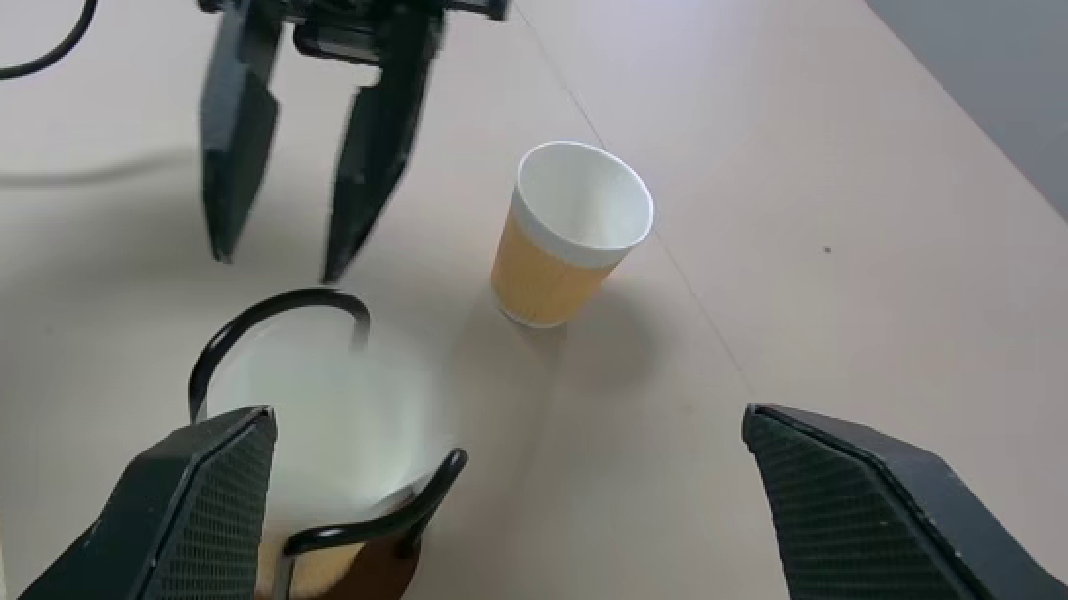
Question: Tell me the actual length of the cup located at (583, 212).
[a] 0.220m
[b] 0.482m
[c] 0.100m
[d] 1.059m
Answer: c

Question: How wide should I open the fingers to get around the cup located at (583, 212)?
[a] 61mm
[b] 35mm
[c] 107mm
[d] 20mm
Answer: a

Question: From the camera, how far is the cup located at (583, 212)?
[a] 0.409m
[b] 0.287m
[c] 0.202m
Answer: a

